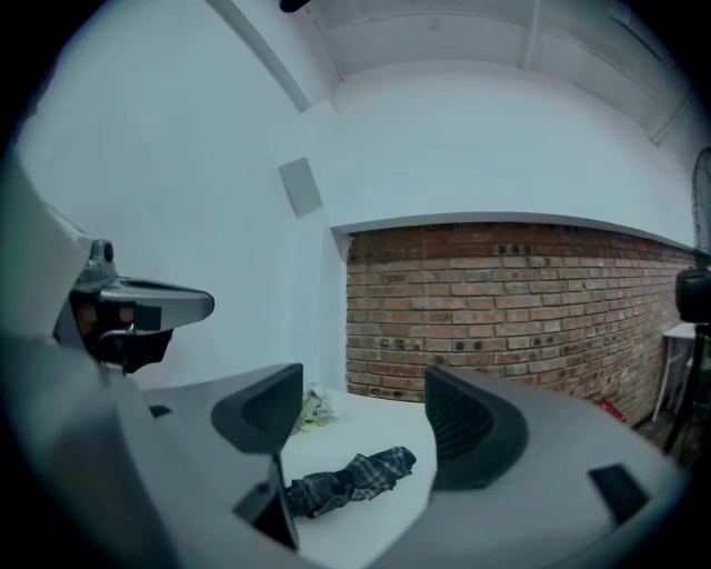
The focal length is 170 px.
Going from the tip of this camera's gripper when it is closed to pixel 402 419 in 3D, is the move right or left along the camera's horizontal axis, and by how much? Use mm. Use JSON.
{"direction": "right", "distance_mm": 120}

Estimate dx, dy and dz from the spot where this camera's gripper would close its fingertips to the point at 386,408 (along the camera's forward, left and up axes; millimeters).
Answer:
(337, -80, -334)

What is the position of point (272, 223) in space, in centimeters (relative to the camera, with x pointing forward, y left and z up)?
(59.4, 35.4, 23.4)

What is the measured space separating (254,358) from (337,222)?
0.622 m

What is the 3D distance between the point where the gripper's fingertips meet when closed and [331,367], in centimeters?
65.5

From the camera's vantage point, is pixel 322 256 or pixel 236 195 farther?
pixel 322 256

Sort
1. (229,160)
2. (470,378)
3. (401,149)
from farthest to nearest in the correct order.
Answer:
(401,149), (229,160), (470,378)

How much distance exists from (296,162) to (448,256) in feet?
2.465

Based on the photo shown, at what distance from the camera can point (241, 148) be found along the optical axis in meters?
0.415

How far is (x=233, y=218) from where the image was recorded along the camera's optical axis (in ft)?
1.416

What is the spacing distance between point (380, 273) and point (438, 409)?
2.342ft

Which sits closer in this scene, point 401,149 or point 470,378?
point 470,378

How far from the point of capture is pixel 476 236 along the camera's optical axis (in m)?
0.659

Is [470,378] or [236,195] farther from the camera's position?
[236,195]

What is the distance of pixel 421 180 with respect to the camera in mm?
614

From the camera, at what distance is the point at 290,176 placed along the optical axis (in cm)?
59.6

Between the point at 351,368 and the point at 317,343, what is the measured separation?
0.851 feet

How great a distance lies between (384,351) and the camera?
0.714m

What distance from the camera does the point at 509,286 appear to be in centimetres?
58.6

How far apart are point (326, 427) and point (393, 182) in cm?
88.9

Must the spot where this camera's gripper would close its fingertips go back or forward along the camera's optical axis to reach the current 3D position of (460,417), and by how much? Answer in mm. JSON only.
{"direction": "back", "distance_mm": 53}

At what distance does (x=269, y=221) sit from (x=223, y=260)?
246 mm

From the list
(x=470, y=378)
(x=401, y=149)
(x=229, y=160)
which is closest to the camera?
(x=470, y=378)

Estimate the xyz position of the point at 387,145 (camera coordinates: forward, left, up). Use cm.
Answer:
(68.9, -12.4, 68.9)

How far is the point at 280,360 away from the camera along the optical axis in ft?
1.922

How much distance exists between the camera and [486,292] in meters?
0.617

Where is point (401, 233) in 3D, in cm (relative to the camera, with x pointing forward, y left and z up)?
(76.8, -18.7, 23.5)
